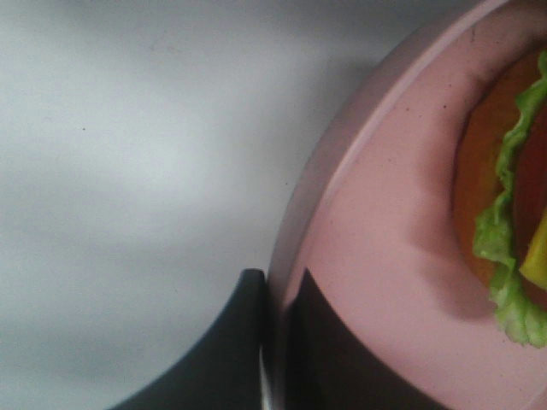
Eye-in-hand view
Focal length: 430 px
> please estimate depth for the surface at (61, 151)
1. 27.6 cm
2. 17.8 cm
2. 17.8 cm
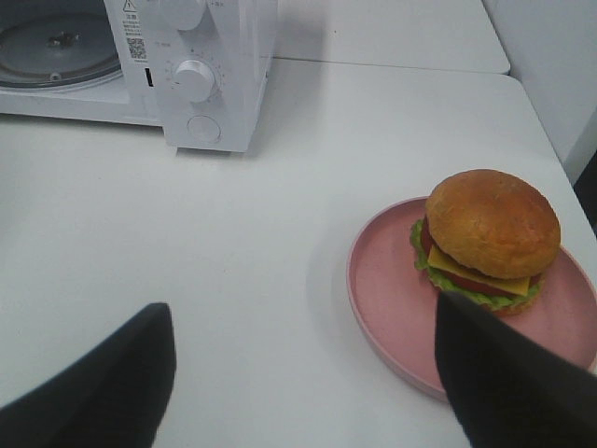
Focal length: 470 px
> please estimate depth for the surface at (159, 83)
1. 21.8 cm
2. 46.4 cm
2. 46.4 cm
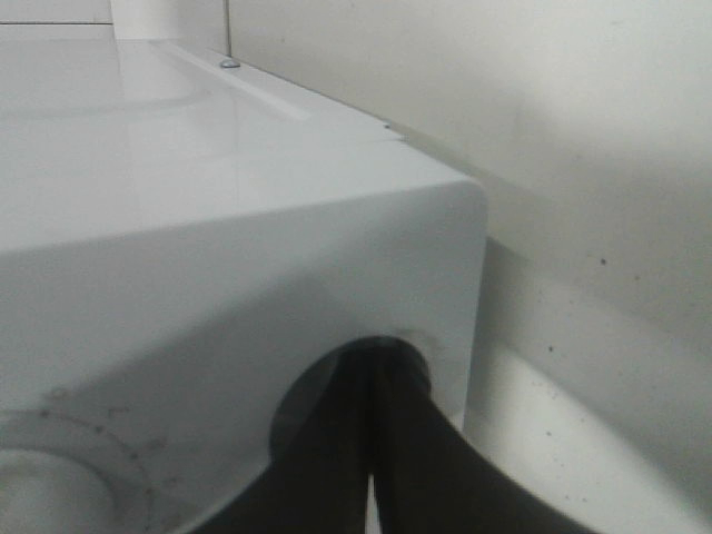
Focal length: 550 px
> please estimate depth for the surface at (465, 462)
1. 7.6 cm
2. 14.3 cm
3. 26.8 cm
1. 7.6 cm
